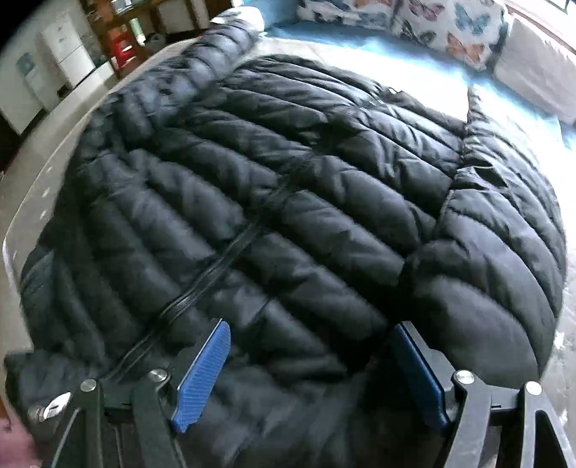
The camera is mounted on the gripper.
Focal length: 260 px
point column 284, row 387 depth ... 14.1 centimeters
point column 397, row 271 observed depth ... 15.1 centimeters
point column 434, row 327 depth estimate ... 9.7 centimeters
range point column 284, row 387 to point column 375, row 161 ... 17.3 centimeters
distance from camera to point column 375, row 161 ... 18.6 centimeters
point column 276, row 292 vs point column 331, row 122 farther ... Point column 331, row 122
straight-line distance point column 276, row 292 to point column 397, row 271 ... 7.9 centimeters
point column 217, row 121 camera distance ... 24.2 centimeters
